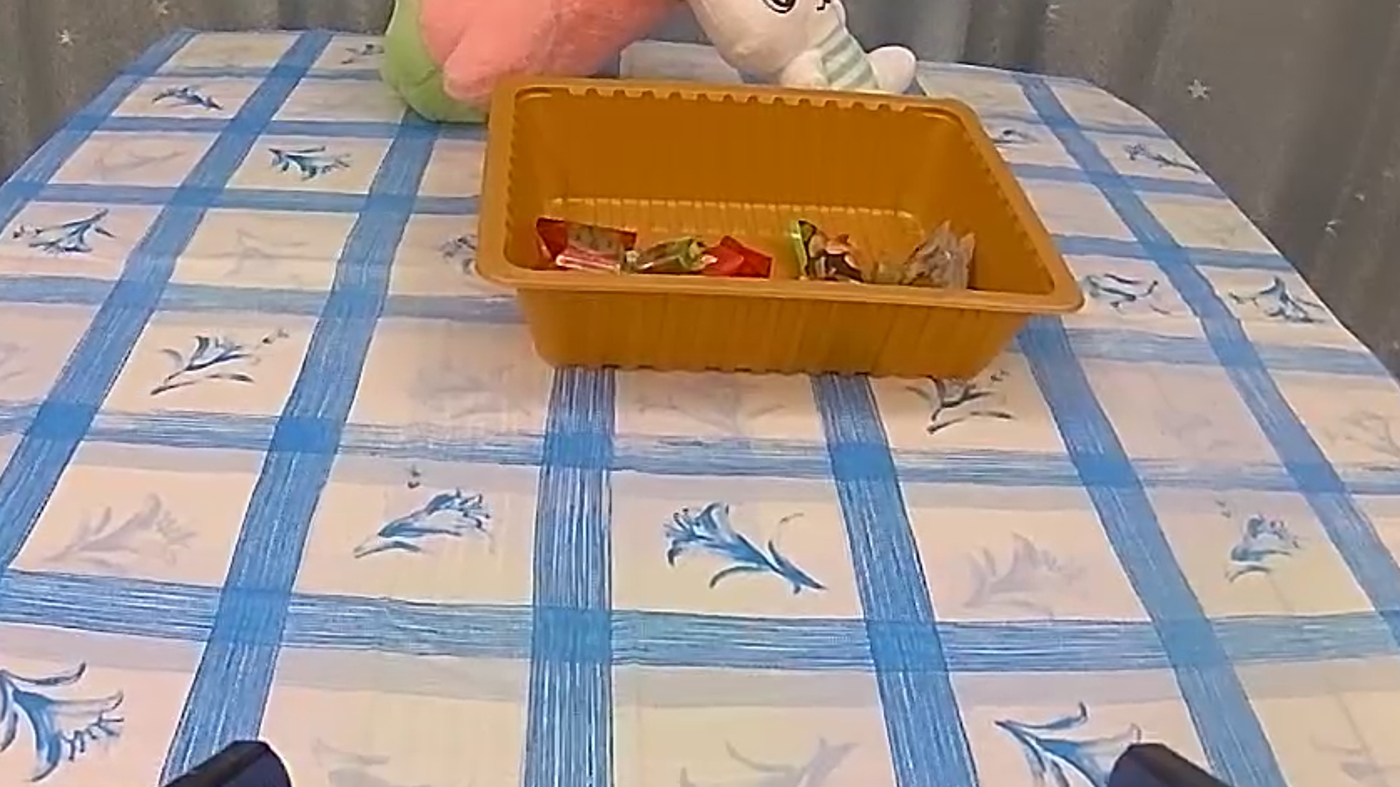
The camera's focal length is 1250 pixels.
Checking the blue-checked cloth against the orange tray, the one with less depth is the blue-checked cloth.
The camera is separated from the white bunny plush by 712 mm.
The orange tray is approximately 269 mm in width.
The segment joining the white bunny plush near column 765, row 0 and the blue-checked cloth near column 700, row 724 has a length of 476 mm.
